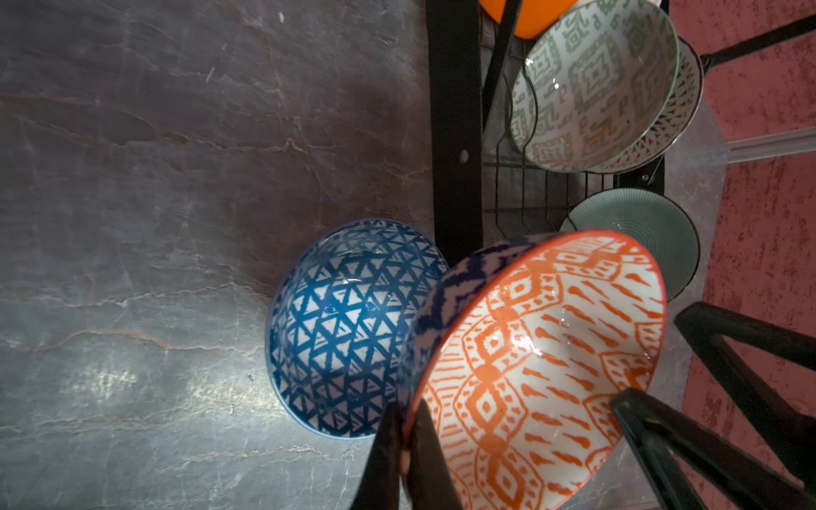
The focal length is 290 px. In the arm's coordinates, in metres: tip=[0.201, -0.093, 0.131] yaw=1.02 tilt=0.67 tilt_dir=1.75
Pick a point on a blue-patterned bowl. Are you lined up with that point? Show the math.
Blue-patterned bowl: at (349, 298)
Spot straight below the gripper: (323, 337)
Offset right in the picture ~ 0.016 m
Offset up in the picture ~ 0.022 m
Picture right, in the arm's axes = (cos(yaw), sin(yaw)) = (cos(1.02), sin(1.02)) = (0.523, 0.852)
Picture up, in the arm's axes = (-sin(yaw), cos(yaw)) = (-0.852, 0.523)
Move = offset right * picture right + offset up * picture up = 0.016 * (0.523, 0.852) + 0.022 * (-0.852, 0.523) = (-0.010, 0.025) m
Goal = tip + move = (0.201, -0.093) + (-0.010, 0.025) = (0.191, -0.068) m
Length of the move = sqrt((-0.010)**2 + 0.025**2) = 0.027 m
Lined up (within 0.02 m)? 0.027 >= 0.02, so no
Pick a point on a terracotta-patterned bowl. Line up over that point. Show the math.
Terracotta-patterned bowl: at (539, 326)
Spot straight below the gripper: (323, 337)
Offset right in the picture ~ 0.088 m
Offset up in the picture ~ 0.013 m
Picture right, in the arm's axes = (cos(yaw), sin(yaw)) = (cos(1.02), sin(1.02)) = (0.523, 0.852)
Picture up, in the arm's axes = (-sin(yaw), cos(yaw)) = (-0.852, 0.523)
Move = offset right * picture right + offset up * picture up = 0.088 * (0.523, 0.852) + 0.013 * (-0.852, 0.523) = (0.035, 0.082) m
Goal = tip + move = (0.201, -0.093) + (0.035, 0.082) = (0.236, -0.011) m
Length of the move = sqrt(0.035**2 + 0.082**2) = 0.089 m
Already lined up (within 0.02 m)? 0.089 >= 0.02, so no
